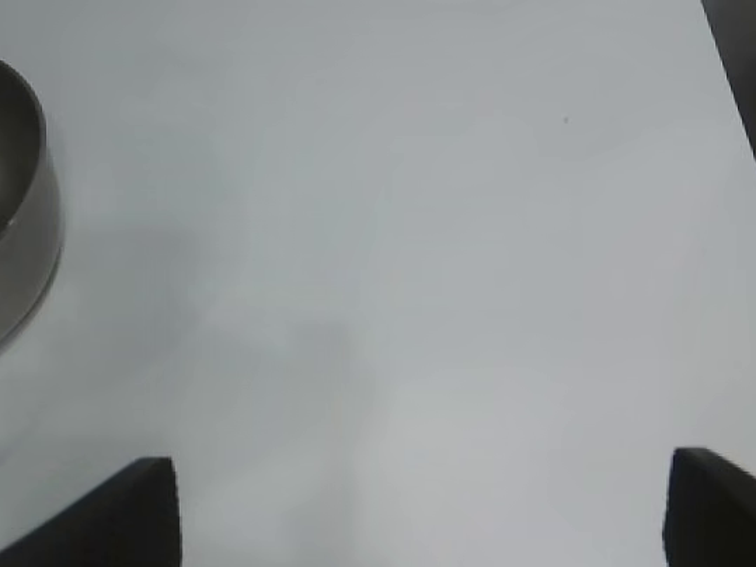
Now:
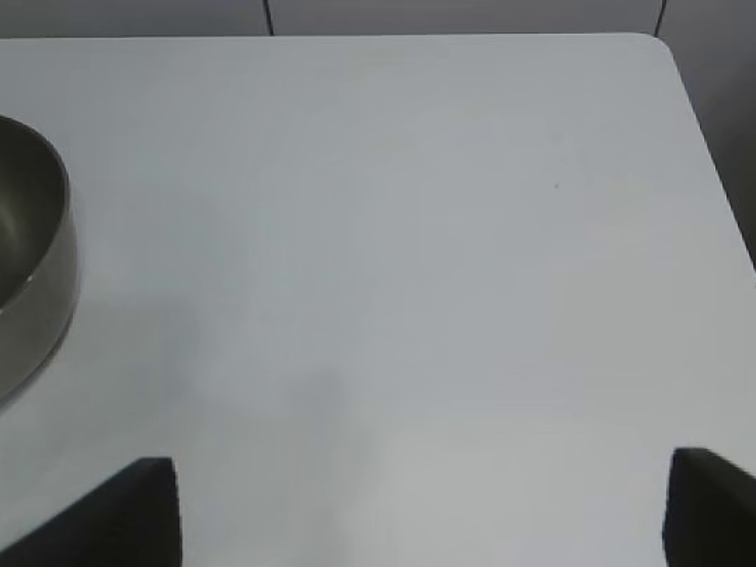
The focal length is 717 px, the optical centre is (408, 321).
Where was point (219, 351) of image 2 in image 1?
[213, 289]
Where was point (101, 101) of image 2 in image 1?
[75, 25]
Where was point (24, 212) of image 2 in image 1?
[2, 150]
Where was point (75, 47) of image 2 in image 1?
out of view
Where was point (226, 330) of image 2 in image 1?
[219, 267]
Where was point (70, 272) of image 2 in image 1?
[53, 214]
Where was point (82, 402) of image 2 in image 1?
[76, 345]
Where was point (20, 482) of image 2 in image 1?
[20, 427]
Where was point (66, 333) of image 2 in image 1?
[56, 275]
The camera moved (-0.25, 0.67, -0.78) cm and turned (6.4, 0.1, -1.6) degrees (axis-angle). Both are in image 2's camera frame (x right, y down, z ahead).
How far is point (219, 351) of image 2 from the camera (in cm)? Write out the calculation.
Same point in image 1: (213, 289)
Lens distortion: small
Corrected for the turn = (213, 289) rotated by (-6.4, -0.1, 1.6) degrees = (211, 364)
Shift in y = 364 - 351 = 13 px
Pixels from centre = 364 - 321 = 43 px
Depth = (focal length · move down - pixels from centre · move ahead) / shift = (717 · 0.67 - 43 · (-0.78)) / 13 = (480.39 - (-33.54)) / 13 = 513.93 / 13 = 39.5 cm
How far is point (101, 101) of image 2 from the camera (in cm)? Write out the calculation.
Same point in image 1: (75, 25)
Lens distortion: small
Corrected for the turn = (75, 25) rotated by (-6.4, -0.1, 1.6) degrees = (93, 106)
Shift in x = 93 - 101 = -8 px, too small to triangulate
Depth ≈ 56.2 cm
